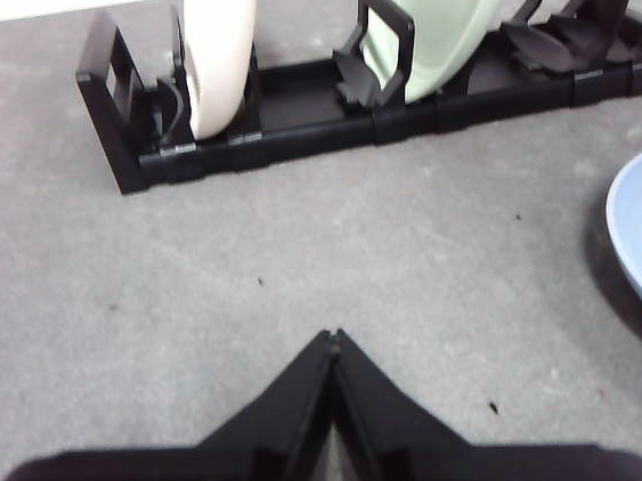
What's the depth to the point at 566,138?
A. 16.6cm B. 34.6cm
B.
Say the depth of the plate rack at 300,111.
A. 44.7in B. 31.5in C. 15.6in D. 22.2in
C.
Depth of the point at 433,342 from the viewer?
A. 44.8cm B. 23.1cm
B.
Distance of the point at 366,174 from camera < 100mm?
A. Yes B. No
B.
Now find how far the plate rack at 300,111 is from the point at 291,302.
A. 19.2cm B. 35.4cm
A.
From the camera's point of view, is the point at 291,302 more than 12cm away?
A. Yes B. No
A.
